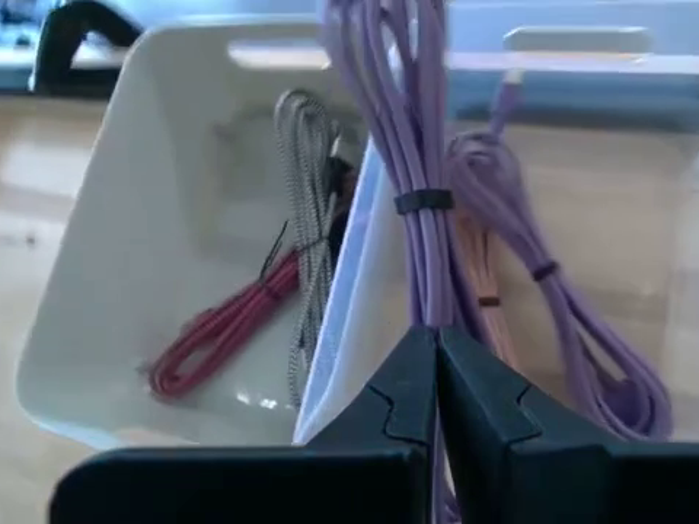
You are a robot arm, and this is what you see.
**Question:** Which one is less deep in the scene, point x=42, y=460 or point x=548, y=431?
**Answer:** Point x=548, y=431

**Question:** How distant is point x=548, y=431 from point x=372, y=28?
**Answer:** About 9.9 centimeters

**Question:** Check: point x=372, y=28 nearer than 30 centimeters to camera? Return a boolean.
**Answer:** True

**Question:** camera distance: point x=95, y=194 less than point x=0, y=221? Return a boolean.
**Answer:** True

